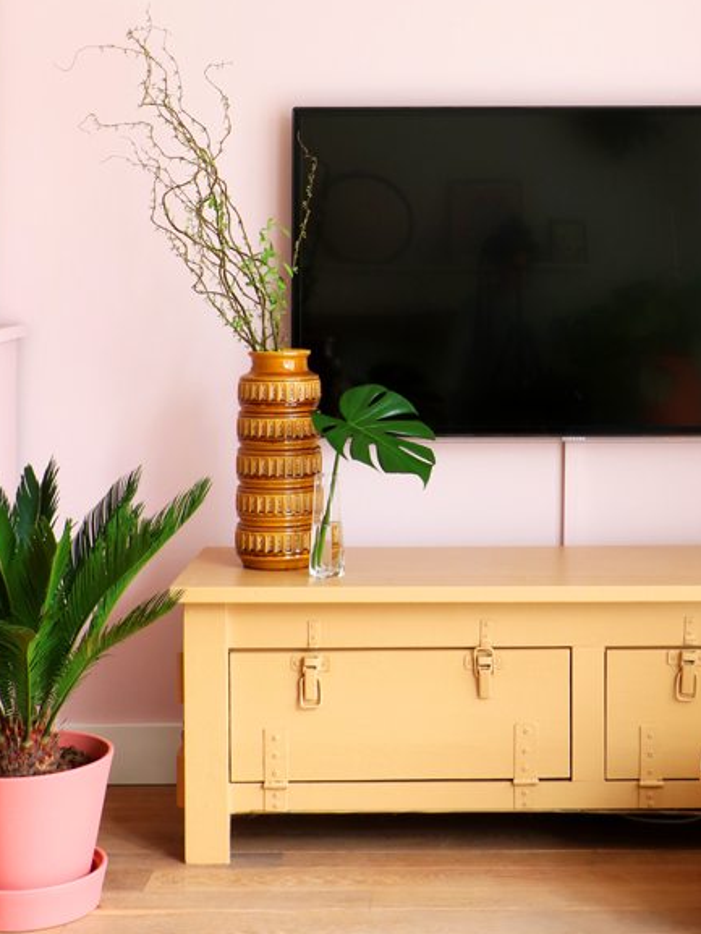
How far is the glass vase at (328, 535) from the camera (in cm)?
308.2
